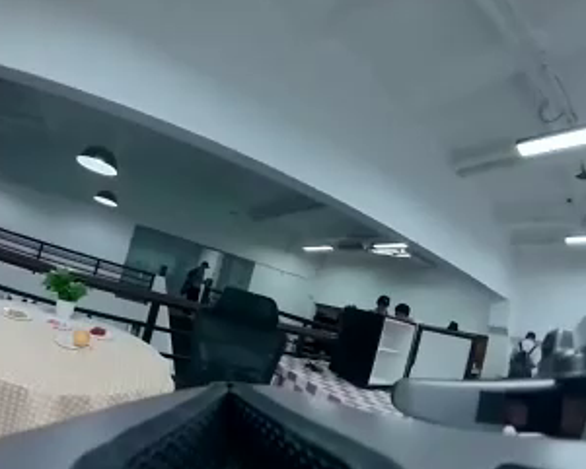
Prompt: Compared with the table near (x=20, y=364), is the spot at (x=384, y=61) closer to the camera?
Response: no

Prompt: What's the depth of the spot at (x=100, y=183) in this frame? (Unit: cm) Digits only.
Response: 585.3

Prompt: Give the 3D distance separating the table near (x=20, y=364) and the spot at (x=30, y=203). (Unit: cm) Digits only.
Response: 702.4

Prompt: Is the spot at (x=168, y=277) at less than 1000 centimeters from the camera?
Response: yes

